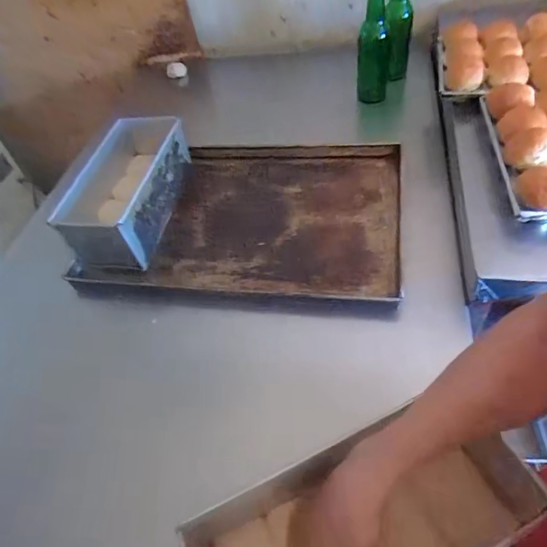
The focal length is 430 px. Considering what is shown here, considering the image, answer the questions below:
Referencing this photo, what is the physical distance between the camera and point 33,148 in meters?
1.507

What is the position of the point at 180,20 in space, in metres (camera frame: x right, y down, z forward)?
(-0.269, -0.733, 1.250)

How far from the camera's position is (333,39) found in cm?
130.9

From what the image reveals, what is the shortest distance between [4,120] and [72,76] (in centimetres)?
27.9

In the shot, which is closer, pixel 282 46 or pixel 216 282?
pixel 216 282

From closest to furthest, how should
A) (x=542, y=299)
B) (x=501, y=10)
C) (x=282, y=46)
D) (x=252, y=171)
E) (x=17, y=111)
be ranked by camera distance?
(x=542, y=299) < (x=252, y=171) < (x=501, y=10) < (x=282, y=46) < (x=17, y=111)

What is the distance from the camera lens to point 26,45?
1.292 meters

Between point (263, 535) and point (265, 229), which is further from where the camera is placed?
point (265, 229)

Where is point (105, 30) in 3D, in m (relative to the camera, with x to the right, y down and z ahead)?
(-0.502, -0.729, 1.293)

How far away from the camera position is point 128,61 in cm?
135.8

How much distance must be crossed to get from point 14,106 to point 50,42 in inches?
9.87

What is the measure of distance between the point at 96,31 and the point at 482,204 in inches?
47.26

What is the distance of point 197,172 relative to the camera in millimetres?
942

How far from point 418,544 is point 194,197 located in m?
0.702

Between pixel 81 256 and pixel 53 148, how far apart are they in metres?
0.932

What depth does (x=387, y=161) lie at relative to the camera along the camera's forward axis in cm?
91.0

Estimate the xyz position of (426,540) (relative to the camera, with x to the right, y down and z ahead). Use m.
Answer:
(0.161, 0.280, 0.454)

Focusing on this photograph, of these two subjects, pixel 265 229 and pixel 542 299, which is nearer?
pixel 542 299

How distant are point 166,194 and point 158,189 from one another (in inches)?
1.41

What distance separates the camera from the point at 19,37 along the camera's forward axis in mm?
1270

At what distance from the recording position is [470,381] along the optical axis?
15.21 inches

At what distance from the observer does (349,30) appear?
4.316ft

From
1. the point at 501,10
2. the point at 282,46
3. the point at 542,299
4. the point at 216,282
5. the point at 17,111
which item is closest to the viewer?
the point at 542,299
